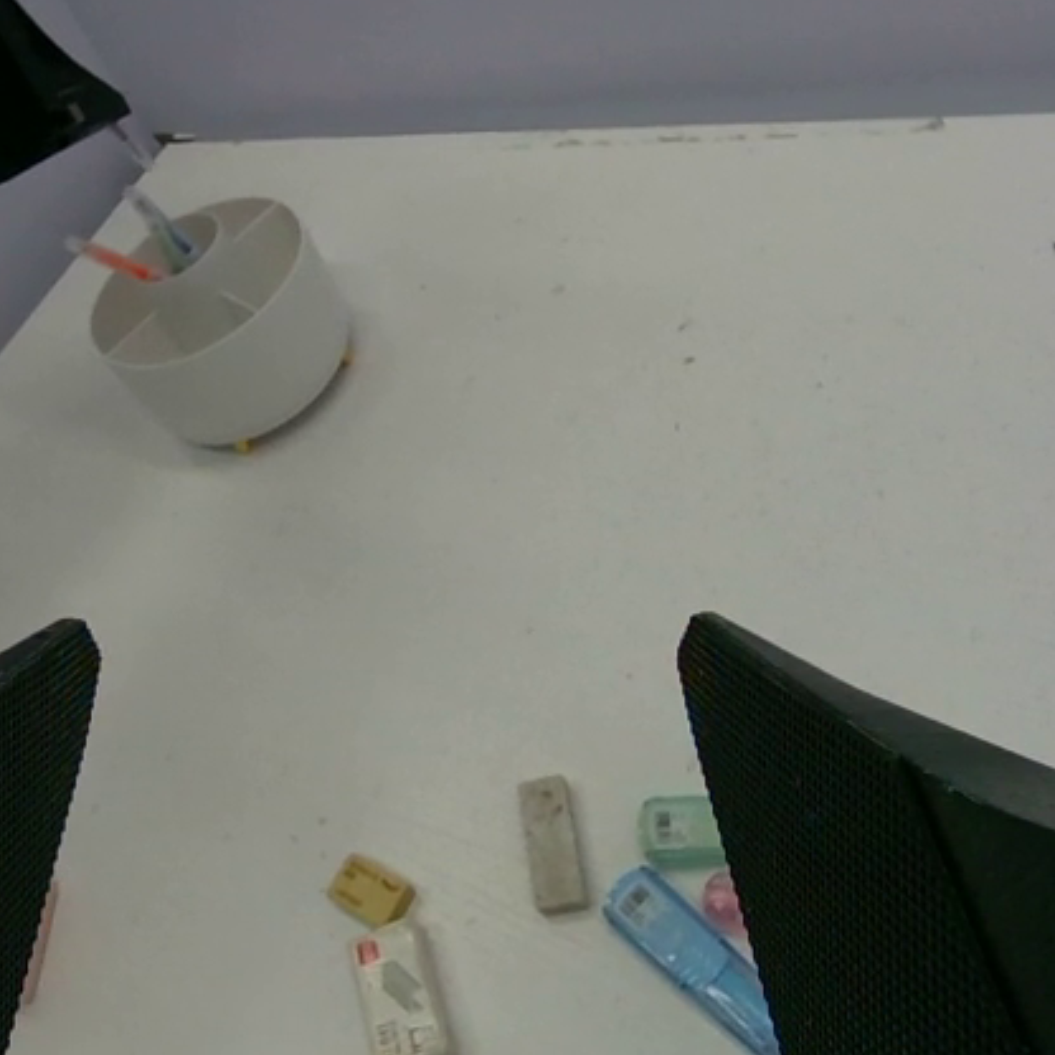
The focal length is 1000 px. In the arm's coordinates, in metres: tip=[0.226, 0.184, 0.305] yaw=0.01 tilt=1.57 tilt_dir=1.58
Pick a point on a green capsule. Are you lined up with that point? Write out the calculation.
Green capsule: at (673, 828)
Going straight down, the gripper lands at: (697, 1028)
Error right in the image: about 0.006 m (measured parallel to the ground, though from here the point appears left of the landing spot)
Error up in the image: about 0.069 m
Image right, in the arm's axes = (cos(yaw), sin(yaw)) = (cos(0.01), sin(0.01)) = (1.000, 0.010)
Image up, in the arm's axes = (-sin(yaw), cos(yaw)) = (-0.010, 1.000)
Move = error right * image right + error up * image up = 0.006 * (1.000, 0.010) + 0.069 * (-0.010, 1.000) = (0.005, 0.069) m
New position = tip + move = (0.226, 0.184) + (0.005, 0.069) = (0.231, 0.253) m
Length of the move = sqrt(0.005^2 + 0.069^2) = 0.069 m
Lined up (within 0.02 m)? 0.069 >= 0.02, so no
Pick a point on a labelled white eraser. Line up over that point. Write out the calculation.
Labelled white eraser: at (401, 1000)
Going straight down, the gripper lands at: (697, 1028)
Error right in the image: about -0.110 m
Error up in the image: about 0.016 m
Image right, in the arm's axes = (cos(yaw), sin(yaw)) = (cos(0.01), sin(0.01)) = (1.000, 0.010)
Image up, in the arm's axes = (-sin(yaw), cos(yaw)) = (-0.010, 1.000)
Move = error right * image right + error up * image up = -0.110 * (1.000, 0.010) + 0.016 * (-0.010, 1.000) = (-0.110, 0.015) m
New position = tip + move = (0.226, 0.184) + (-0.110, 0.015) = (0.116, 0.199) m
Length of the move = sqrt((-0.110)^2 + 0.015^2) = 0.111 m
Lined up before moving (within 0.02 m)? 0.111 >= 0.02, so no
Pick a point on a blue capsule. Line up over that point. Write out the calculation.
Blue capsule: at (693, 957)
Going straight down, the gripper lands at: (697, 1028)
Error right in the image: about 0.004 m
Error up in the image: about 0.021 m
Image right, in the arm's axes = (cos(yaw), sin(yaw)) = (cos(0.01), sin(0.01)) = (1.000, 0.010)
Image up, in the arm's axes = (-sin(yaw), cos(yaw)) = (-0.010, 1.000)
Move = error right * image right + error up * image up = 0.004 * (1.000, 0.010) + 0.021 * (-0.010, 1.000) = (0.004, 0.021) m
New position = tip + move = (0.226, 0.184) + (0.004, 0.021) = (0.230, 0.205) m
Length of the move = sqrt(0.004^2 + 0.021^2) = 0.021 m
Lined up before moving (within 0.02 m)? 0.021 >= 0.02, so no
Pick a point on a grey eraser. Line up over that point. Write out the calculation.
Grey eraser: at (549, 843)
Going straight down, the gripper lands at: (697, 1028)
Error right in the image: about -0.045 m
Error up in the image: about 0.071 m
Image right, in the arm's axes = (cos(yaw), sin(yaw)) = (cos(0.01), sin(0.01)) = (1.000, 0.010)
Image up, in the arm's axes = (-sin(yaw), cos(yaw)) = (-0.010, 1.000)
Move = error right * image right + error up * image up = -0.045 * (1.000, 0.010) + 0.071 * (-0.010, 1.000) = (-0.046, 0.071) m
New position = tip + move = (0.226, 0.184) + (-0.046, 0.071) = (0.180, 0.255) m
Length of the move = sqrt((-0.046)^2 + 0.071^2) = 0.085 m
Lined up before moving (within 0.02 m)? 0.085 >= 0.02, so no
